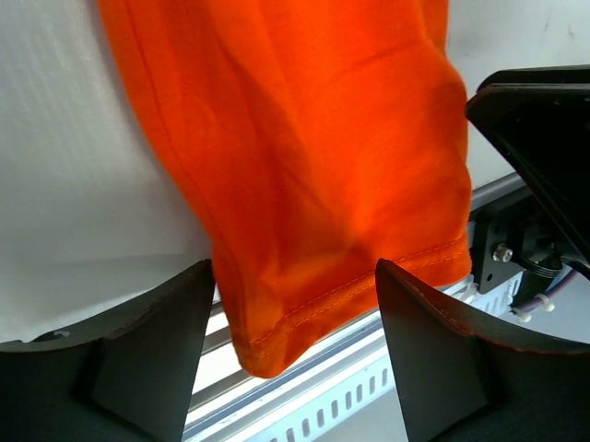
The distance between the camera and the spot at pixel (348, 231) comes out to 15.4 centimeters.
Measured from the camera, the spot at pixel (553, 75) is 11.8 centimeters away.
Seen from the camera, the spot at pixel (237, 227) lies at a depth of 13.5 centimeters.
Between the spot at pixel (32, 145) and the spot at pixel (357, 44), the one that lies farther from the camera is the spot at pixel (357, 44).
